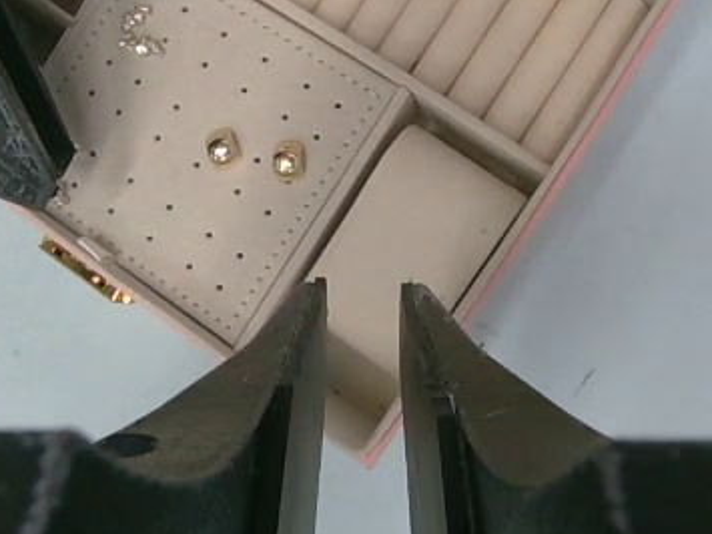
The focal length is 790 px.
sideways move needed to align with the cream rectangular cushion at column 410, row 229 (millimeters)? 14 right
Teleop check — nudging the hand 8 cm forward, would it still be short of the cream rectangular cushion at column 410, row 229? no
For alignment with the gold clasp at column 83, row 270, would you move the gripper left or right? left
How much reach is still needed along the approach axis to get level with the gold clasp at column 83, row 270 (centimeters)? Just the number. 6.5
